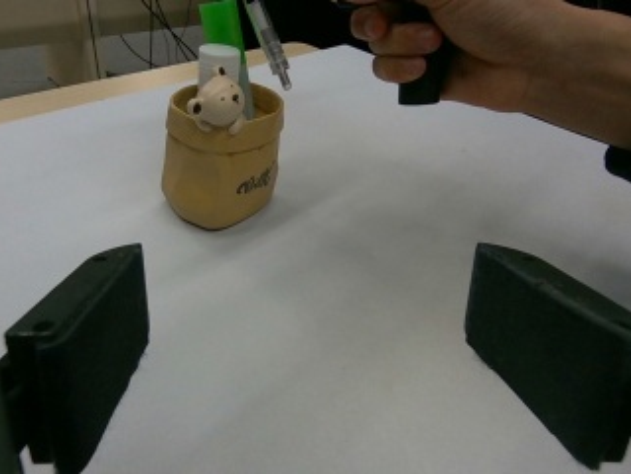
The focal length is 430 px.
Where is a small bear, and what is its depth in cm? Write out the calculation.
Pixel: (217, 103)
Edge pixels: (201, 88), (240, 127)
Apparent size = √((240 − 201)² + (127 − 88)²) = 55 px
True size ≈ 3.1 cm
Depth = focal length × true size / apparent size = 430 × 3.1 / 55 = 24.2 cm
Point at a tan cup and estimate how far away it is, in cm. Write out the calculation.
Pixel: (219, 164)
Edge pixels: (166, 151), (276, 160)
Apparent size = √((276 − 166)² + (160 − 151)²) = 110 px
True size ≈ 7.4 cm
Depth = focal length × true size / apparent size = 430 × 7.4 / 110 = 28.9 cm
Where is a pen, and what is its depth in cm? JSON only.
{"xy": [267, 34], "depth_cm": 24.7}
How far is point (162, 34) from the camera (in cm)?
176.8
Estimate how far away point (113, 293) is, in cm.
7.9
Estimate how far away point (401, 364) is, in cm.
23.2
